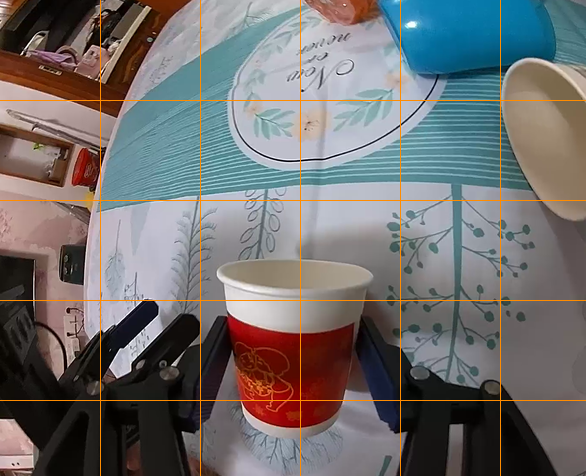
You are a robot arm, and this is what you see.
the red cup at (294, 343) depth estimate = 88 mm
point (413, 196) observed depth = 133 mm
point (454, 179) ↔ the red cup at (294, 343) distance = 116 mm
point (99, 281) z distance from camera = 369 mm
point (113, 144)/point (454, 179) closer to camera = Point (454, 179)
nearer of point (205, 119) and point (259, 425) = Point (259, 425)
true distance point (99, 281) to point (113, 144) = 290 mm
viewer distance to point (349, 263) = 147 mm
